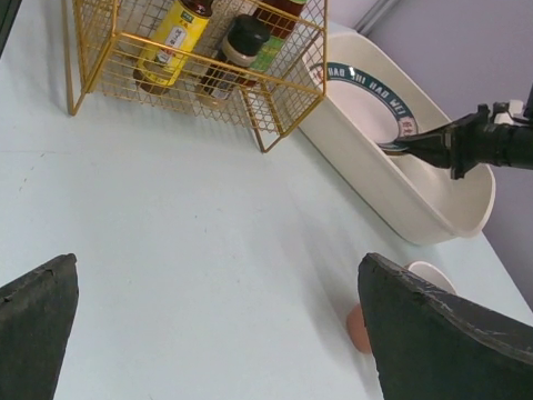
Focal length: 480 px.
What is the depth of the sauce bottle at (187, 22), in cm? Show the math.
True span ≈ 3.6 cm
Opposite edges: (168, 12), (202, 31)
Span in the image = √((202 - 168)² + (31 - 12)²) = 39 px
Distance from the camera = focal length × true span / span in the image = 480 × 3.6 / 39 = 44.3 cm
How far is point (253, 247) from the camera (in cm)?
52.2
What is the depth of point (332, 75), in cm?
80.0
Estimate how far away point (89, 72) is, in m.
0.47
